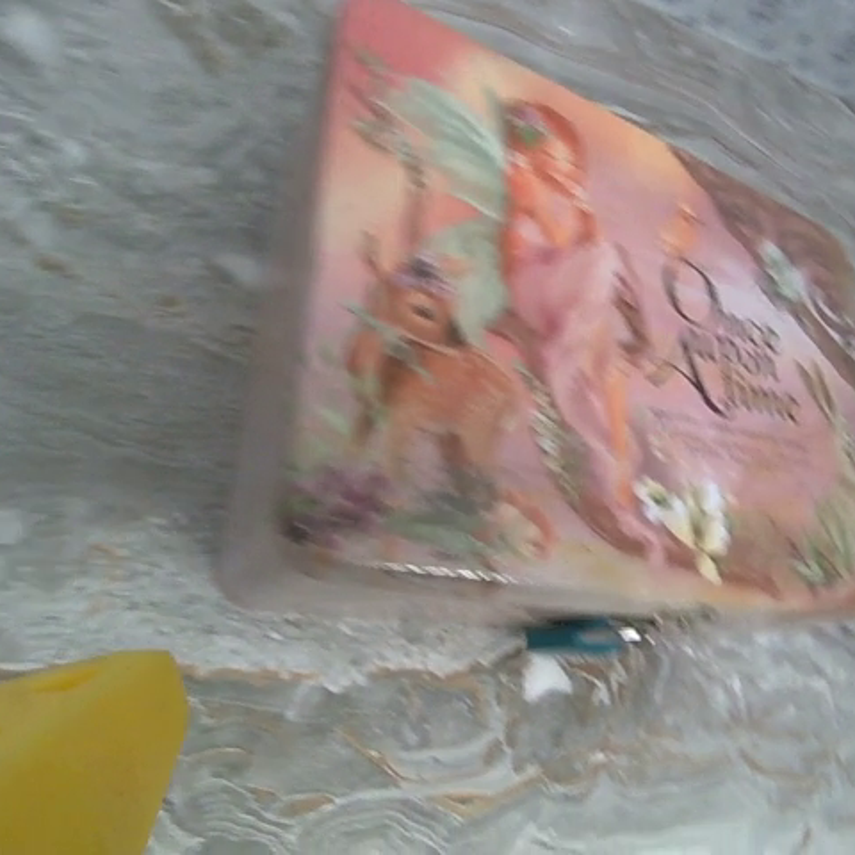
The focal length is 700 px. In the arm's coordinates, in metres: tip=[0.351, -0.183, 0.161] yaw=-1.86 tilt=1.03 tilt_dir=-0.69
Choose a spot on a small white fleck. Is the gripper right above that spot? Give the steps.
Small white fleck: at (544, 677)
Where the gripper would land: (260, 735)
Offset right in the picture: about 0.100 m
Offset up in the picture: about 0.024 m
Picture right, in the arm's axes = (cos(yaw), sin(yaw)) = (cos(-1.86), sin(-1.86)) = (-0.285, -0.958)
Picture up, in the arm's axes = (-sin(yaw), cos(yaw)) = (0.958, -0.285)
Move = offset right * picture right + offset up * picture up = 0.100 * (-0.285, -0.958) + 0.024 * (0.958, -0.285) = (-0.006, -0.103) m
Goal = tip + move = (0.351, -0.183) + (-0.006, -0.103) = (0.345, -0.286) m
Distance to move = sqrt((-0.006)^2 + (-0.103)^2) = 0.103 m
Lined up (within 0.02 m)? 0.103 >= 0.02, so no
